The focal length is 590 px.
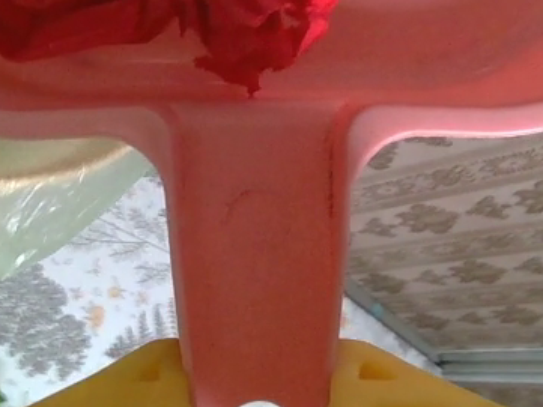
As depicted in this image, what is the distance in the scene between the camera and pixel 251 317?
0.261ft

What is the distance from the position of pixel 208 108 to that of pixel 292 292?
0.027 meters

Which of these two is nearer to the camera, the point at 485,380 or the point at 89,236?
the point at 89,236

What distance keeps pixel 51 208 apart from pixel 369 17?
104 millimetres

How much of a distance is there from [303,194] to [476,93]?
35 millimetres

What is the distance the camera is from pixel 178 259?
7.7 centimetres

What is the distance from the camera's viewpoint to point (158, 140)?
7.4cm

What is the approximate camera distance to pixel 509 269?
2.451 ft

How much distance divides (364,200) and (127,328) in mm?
299

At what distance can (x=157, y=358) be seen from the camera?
83 mm

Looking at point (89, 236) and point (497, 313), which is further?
point (497, 313)

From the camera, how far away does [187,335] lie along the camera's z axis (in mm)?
80

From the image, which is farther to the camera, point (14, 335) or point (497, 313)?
point (497, 313)

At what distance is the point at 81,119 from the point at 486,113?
0.053m

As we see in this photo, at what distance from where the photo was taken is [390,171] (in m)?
0.618

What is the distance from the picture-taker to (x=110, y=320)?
1.694 feet

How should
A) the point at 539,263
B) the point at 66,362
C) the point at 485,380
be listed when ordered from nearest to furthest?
the point at 66,362, the point at 539,263, the point at 485,380

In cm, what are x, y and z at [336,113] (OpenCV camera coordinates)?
(0.8, -1.2, 7.5)

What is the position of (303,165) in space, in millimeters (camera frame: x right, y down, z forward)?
(4, -5, 75)

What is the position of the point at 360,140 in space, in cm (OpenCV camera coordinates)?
(1.1, -0.8, 7.5)

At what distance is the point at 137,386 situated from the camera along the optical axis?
7.7 centimetres

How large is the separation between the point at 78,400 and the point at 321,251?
1.42 inches

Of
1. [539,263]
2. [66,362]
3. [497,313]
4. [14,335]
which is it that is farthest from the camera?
[497,313]
